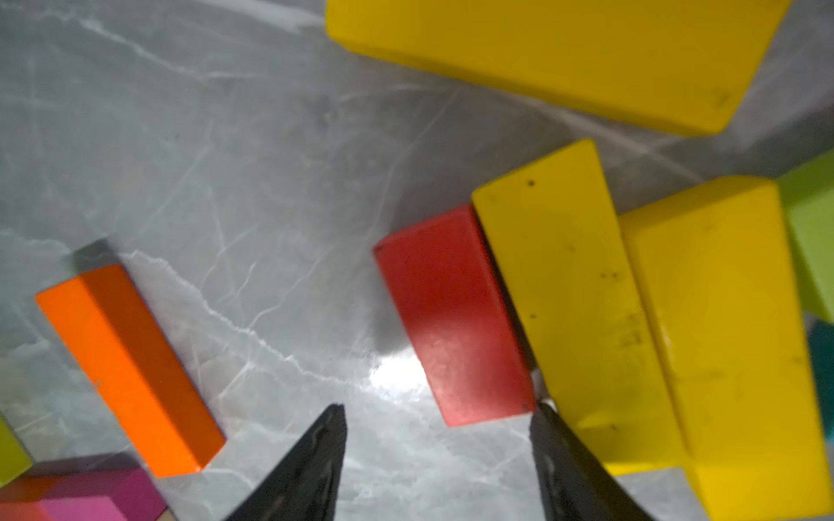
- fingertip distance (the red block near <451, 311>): 3.9 cm
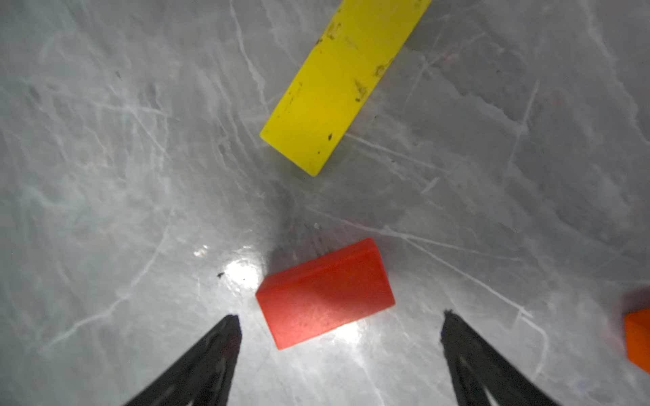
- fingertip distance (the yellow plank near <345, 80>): 9.7 cm
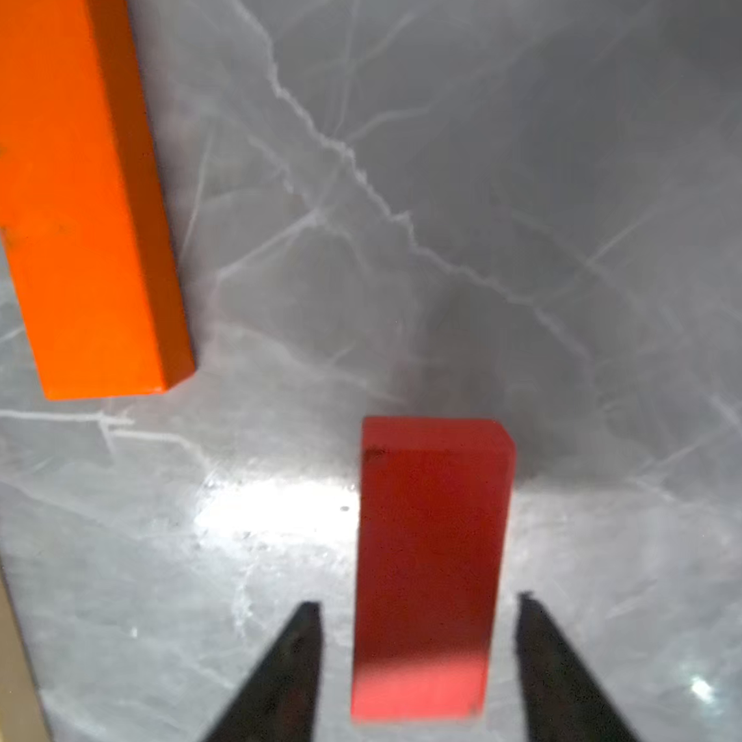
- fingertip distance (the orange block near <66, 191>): 11.2 cm
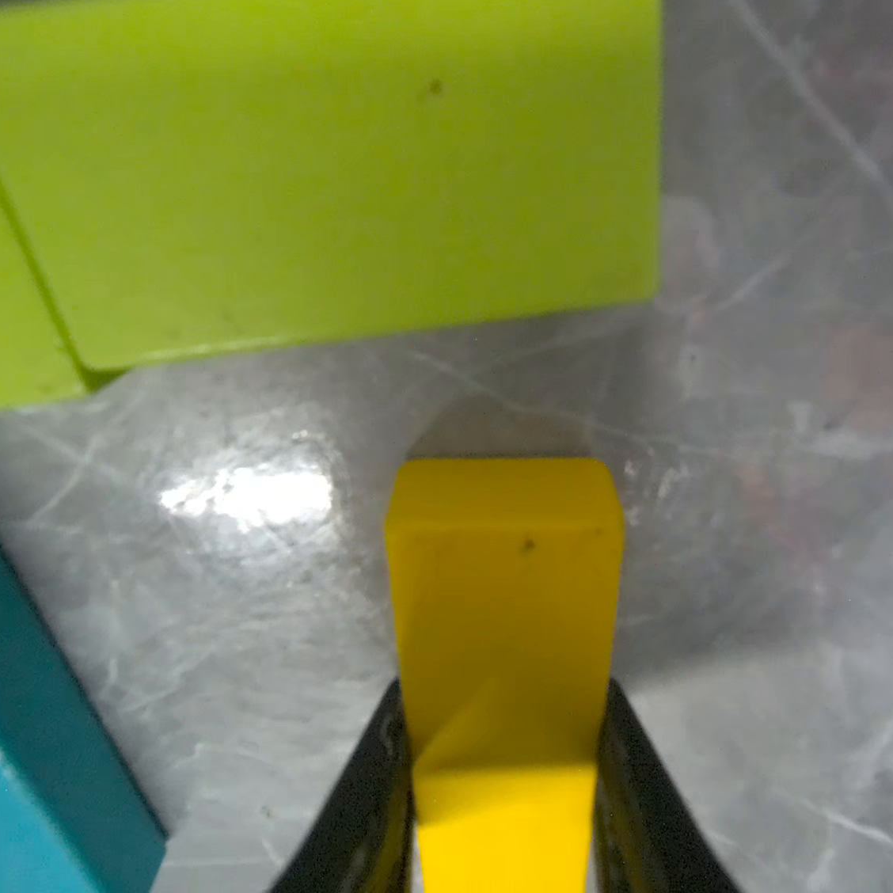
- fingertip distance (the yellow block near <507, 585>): 3.9 cm
